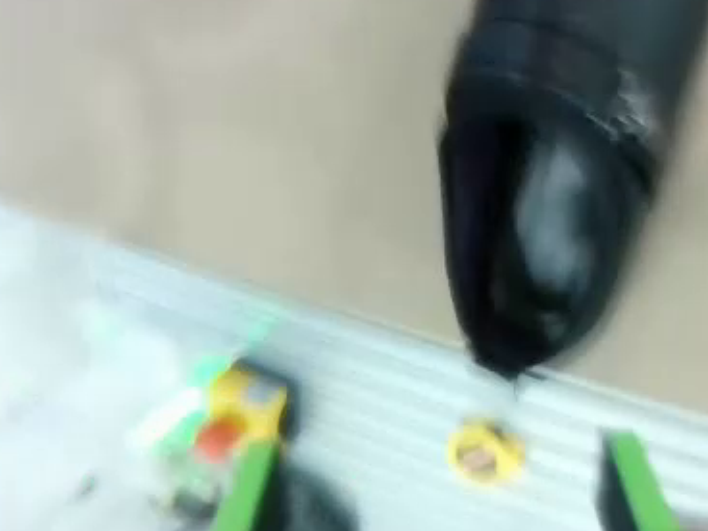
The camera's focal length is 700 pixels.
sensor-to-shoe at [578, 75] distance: 0.210 meters.
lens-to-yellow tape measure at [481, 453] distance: 0.564 meters.
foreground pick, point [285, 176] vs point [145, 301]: Point [285, 176].
